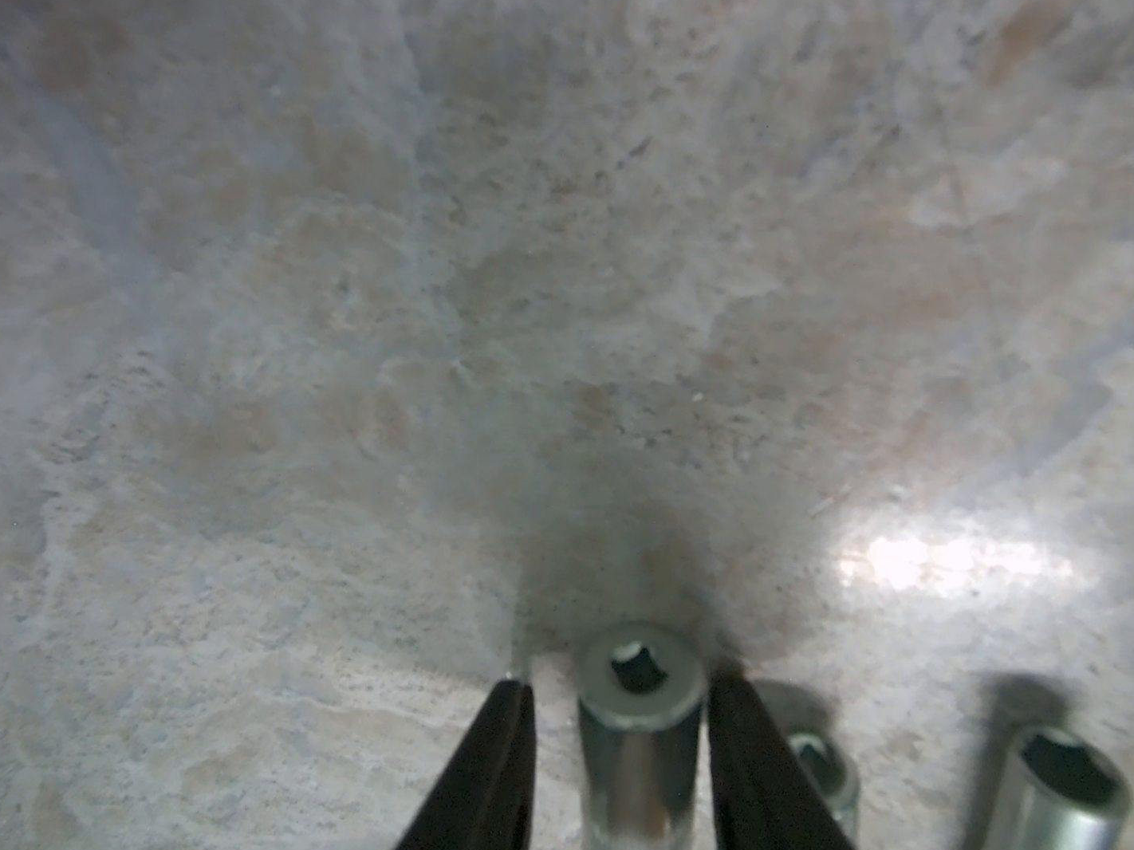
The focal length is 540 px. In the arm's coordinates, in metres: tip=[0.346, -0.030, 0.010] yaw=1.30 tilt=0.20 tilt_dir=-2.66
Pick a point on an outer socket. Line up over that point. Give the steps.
Outer socket: at (643, 683)
Going straight down, the gripper lands at: (622, 707)
Error right in the picture ≈ 0.004 m
Error up in the picture ≈ 0.014 m
Picture right, in the arm's axes = (cos(yaw), sin(yaw)) = (cos(1.30), sin(1.30)) = (0.267, 0.964)
Picture up, in the arm's axes = (-sin(yaw), cos(yaw)) = (-0.964, 0.267)
Move = error right × picture right + error up × picture up = 0.004 × (0.267, 0.964) + 0.014 × (-0.964, 0.267) = (-0.012, 0.008) m
New position = tip + move = (0.346, -0.030) + (-0.012, 0.008) = (0.334, -0.022) m
Length of the move = √((-0.012)² + 0.008²) = 0.014 m
Lined up before the move (within 0.02 m)? 0.014 < 0.02, so yes
